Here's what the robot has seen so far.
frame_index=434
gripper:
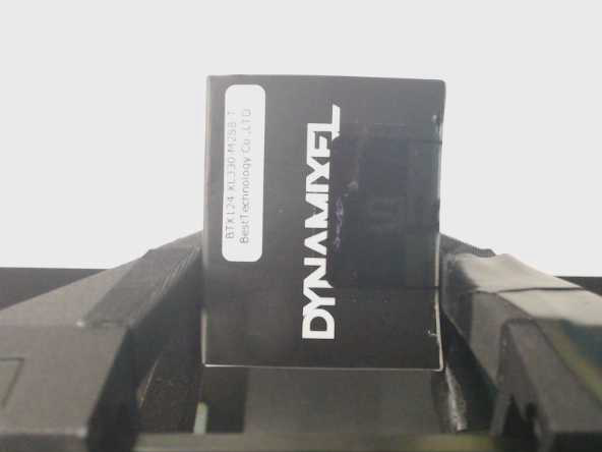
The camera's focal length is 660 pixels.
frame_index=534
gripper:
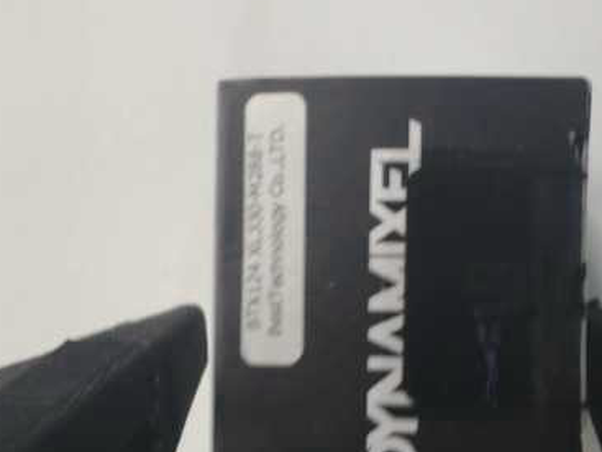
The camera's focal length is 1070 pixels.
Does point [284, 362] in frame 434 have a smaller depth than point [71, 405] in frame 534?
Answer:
no
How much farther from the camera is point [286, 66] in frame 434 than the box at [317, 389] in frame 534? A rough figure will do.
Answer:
84 millimeters
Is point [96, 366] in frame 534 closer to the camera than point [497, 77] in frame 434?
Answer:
yes
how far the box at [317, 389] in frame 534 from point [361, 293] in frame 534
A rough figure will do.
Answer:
~13 millimeters
